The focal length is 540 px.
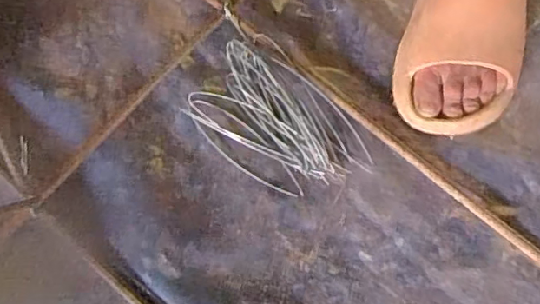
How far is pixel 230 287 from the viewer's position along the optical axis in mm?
516

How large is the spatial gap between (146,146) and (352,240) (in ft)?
0.761

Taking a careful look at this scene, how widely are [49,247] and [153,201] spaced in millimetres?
104

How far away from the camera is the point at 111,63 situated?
1.980ft

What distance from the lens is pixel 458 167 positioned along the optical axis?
0.547 meters

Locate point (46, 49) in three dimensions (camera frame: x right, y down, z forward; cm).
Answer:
(-25.2, -11.6, 60.6)

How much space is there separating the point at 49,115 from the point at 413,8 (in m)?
0.415

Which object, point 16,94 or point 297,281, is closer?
point 297,281

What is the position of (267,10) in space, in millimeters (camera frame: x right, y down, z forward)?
(-3, -159, 601)

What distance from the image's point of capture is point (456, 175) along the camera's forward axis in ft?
1.787

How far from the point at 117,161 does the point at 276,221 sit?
0.175m

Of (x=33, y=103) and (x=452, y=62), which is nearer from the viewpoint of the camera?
(x=452, y=62)

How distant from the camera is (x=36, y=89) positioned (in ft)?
1.923

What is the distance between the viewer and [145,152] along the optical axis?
565 mm

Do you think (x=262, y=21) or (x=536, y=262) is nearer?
(x=536, y=262)

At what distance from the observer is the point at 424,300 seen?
51.4 centimetres

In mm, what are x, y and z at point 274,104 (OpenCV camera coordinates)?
(5, -50, 566)

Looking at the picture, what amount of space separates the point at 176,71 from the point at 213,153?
10.0cm

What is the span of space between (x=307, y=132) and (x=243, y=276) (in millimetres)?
156

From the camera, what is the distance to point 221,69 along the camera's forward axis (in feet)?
1.921

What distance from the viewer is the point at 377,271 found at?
52.5cm
